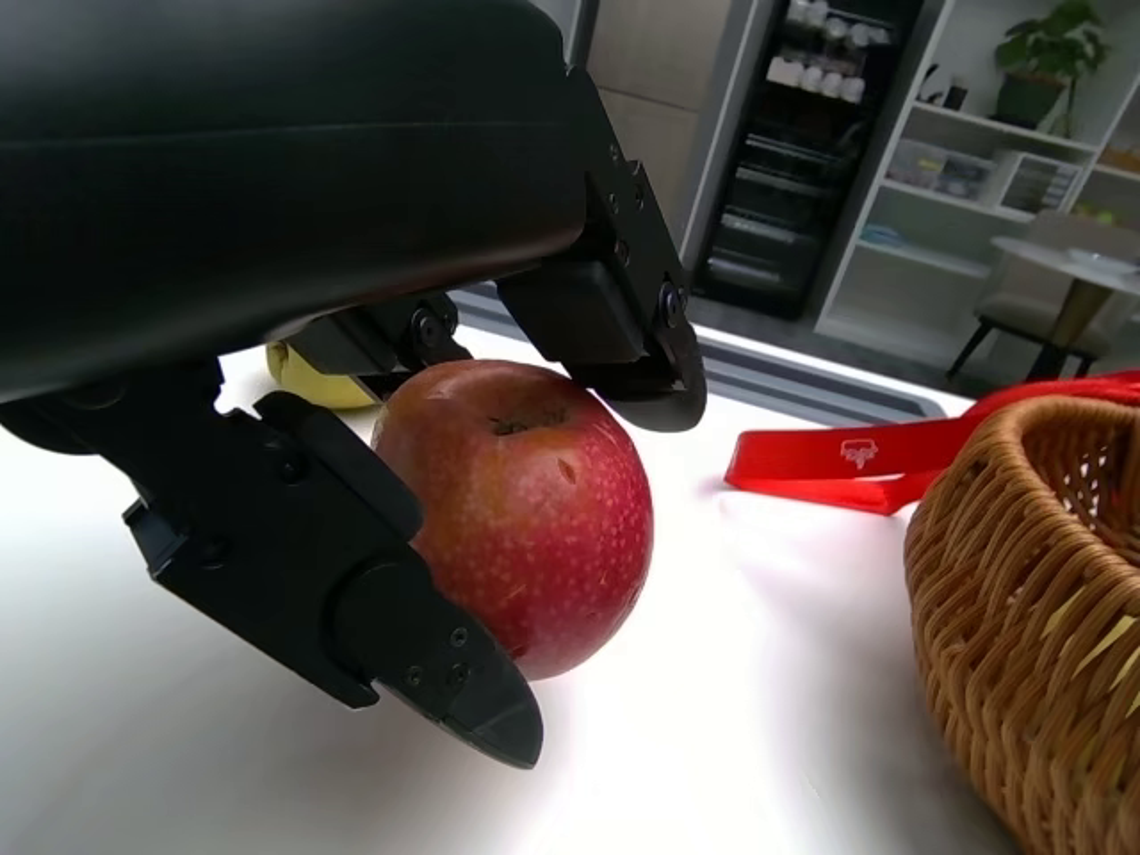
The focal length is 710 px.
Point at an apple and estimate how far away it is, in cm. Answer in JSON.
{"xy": [519, 513], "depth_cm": 12.4}
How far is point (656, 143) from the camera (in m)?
3.043
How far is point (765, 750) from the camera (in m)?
0.188
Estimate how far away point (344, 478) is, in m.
0.094
